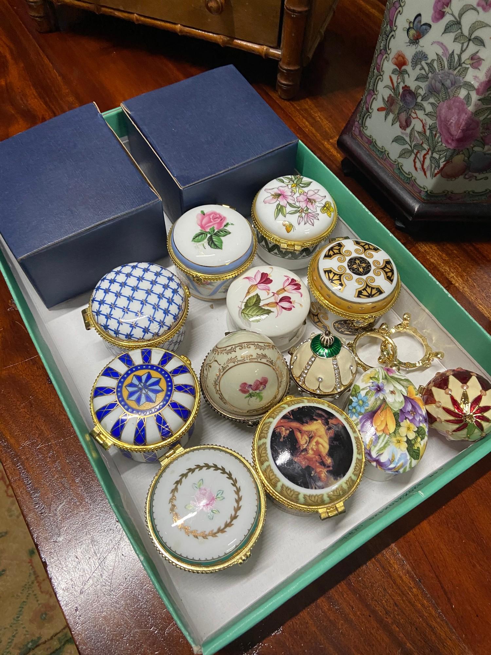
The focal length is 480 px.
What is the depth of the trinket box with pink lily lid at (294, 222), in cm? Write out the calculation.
Endpoints: (294, 174), (294, 270)
Actual size ~ 6.3 cm
Size in the image = 270 - 174 = 96 px
Depth = focal length * actual size / size in the image = 480 * 6.3 / 96 = 31.5 cm
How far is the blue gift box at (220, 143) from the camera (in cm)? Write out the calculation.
Endpoints: (144, 173), (284, 123)
Actual size ~ 10.5 cm
Size in the image = sqrt((284 - 144)**2 + (173 - 123)**2) = 149 px
Depth = focal length * actual size / size in the image = 480 * 10.5 / 149 = 33.8 cm
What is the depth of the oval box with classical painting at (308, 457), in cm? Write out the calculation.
Endpoints: (320, 399), (321, 518)
Actual size ~ 6.1 cm
Size in the image = sqrt((321 - 320)**2 + (518 - 399)**2) = 119 px
Depth = focal length * actual size / size in the image = 480 * 6.1 / 119 = 24.6 cm
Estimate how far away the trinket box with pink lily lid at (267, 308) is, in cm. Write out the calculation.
Endpoints: (280, 267), (281, 351)
Actual size ~ 5.1 cm
Size in the image = sqrt((281 - 280)**2 + (351 - 267)**2) = 84 px
Depth = focal length * actual size / size in the image = 480 * 5.1 / 84 = 29.1 cm
